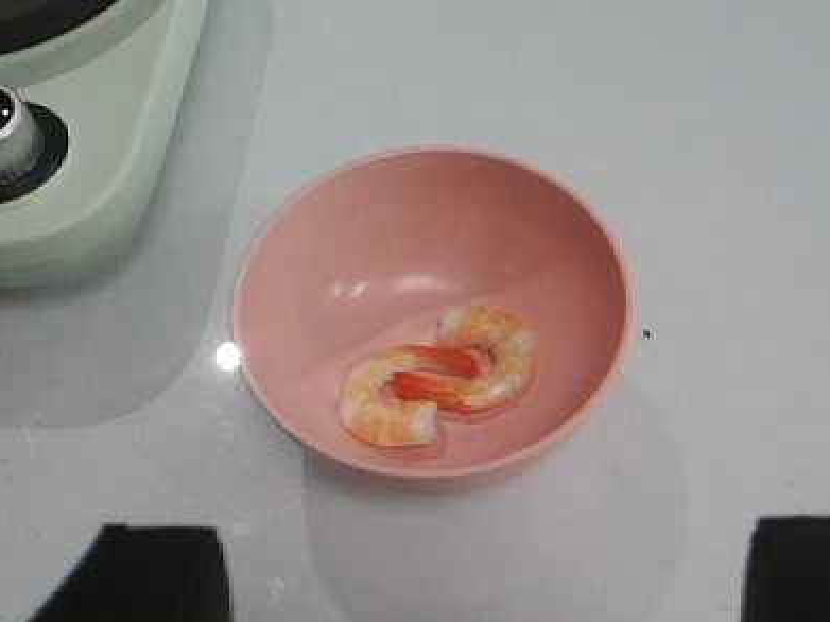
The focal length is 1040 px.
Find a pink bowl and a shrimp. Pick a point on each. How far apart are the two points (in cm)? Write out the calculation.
Pink bowl: at (402, 234), depth ≈ 40.4 cm
Shrimp: at (474, 327), depth ≈ 40.1 cm
Gap across the image ≈ 4.6 cm
Depth gap = 40.4 − 40.1 = 0.3 cm
Total distance = √(gap across the image² + depth gap²) = √(4.6² + 0.3²) = 4.6 cm
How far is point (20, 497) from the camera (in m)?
0.381
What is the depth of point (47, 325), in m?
0.421
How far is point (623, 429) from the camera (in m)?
0.393
